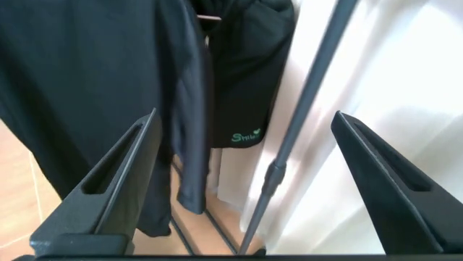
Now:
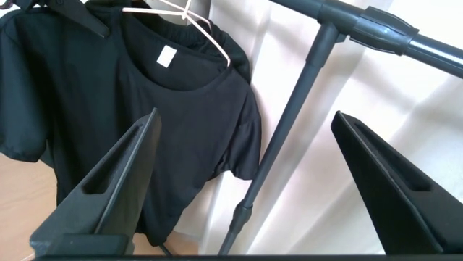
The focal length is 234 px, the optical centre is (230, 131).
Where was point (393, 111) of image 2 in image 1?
out of view
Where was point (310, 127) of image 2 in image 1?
[364, 81]
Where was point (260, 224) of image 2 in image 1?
[301, 197]
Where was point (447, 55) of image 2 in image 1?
out of view
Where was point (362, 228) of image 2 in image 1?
hidden
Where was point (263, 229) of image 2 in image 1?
[304, 203]
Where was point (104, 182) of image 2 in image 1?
on the gripper
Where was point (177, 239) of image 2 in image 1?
[220, 207]
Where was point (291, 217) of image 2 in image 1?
[337, 193]
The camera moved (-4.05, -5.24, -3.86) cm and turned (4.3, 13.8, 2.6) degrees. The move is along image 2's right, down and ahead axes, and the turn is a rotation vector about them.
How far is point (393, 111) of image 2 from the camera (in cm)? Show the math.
In image 1: out of view, so can't triangulate
Estimated depth ≈ 39.5 cm
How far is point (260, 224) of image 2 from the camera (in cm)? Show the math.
In image 1: (301, 197)
Lens distortion: small
Without the rotation = (301, 197) rotated by (-4.3, -13.8, -2.6) degrees = (247, 211)
Parallax in x = 247 − 260 = -13 px
Pixels from centre = 247 − 230 = 17 px
Depth = (focal length × move right − pixels from centre × move ahead) ÷ parallax = (234 × (-4.05) − 17 × (-3.86)) ÷ (-13) = (-947.7 − (-65.62)) ÷ (-13) = -882.08 ÷ (-13) = 67.9 cm
